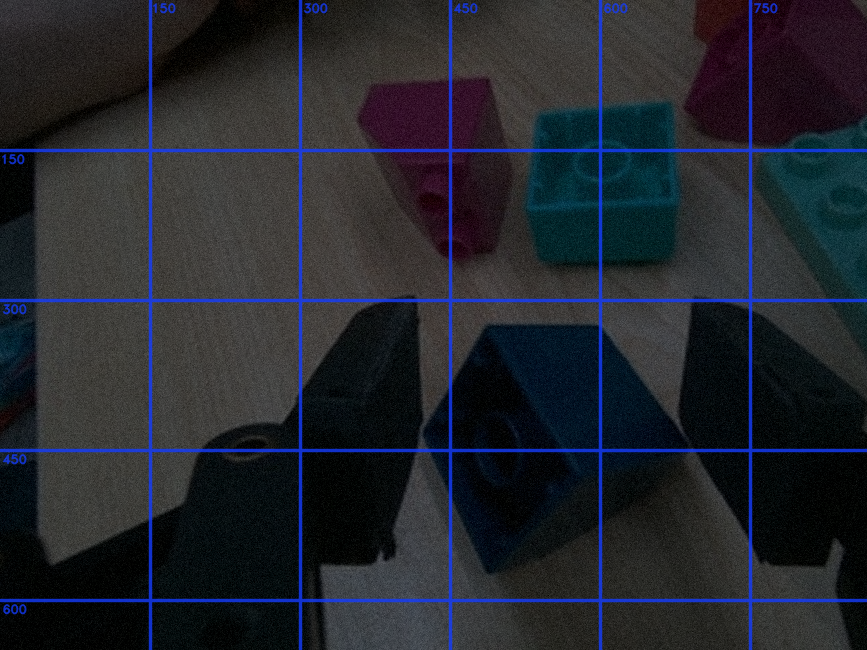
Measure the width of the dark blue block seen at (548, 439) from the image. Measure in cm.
4.1 cm
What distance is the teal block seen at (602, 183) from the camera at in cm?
12.8 cm
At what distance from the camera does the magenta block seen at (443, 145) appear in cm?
13.1 cm
